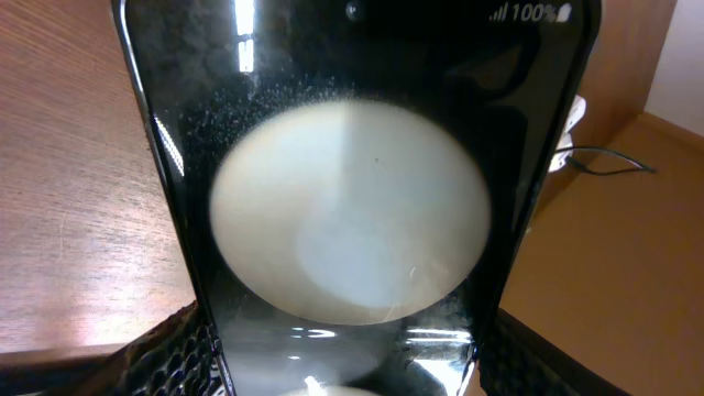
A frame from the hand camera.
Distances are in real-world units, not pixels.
The spot at pixel (252, 360) from the spot at pixel (616, 36), distance?
around 61.6 cm

Could you check which is nearer to the camera, the spot at pixel (616, 36) or the spot at pixel (440, 329)?
the spot at pixel (440, 329)

I want to know how far the spot at pixel (252, 360) is from the camera.
around 9.1 cm

Could you work out the distance between the spot at pixel (440, 329) and the spot at pixel (119, 233)?
around 24.3 cm

Along the viewing direction, how far away is the spot at pixel (195, 139)?
around 6.4 cm

The spot at pixel (361, 256) is less than 5 cm from camera, true?
no

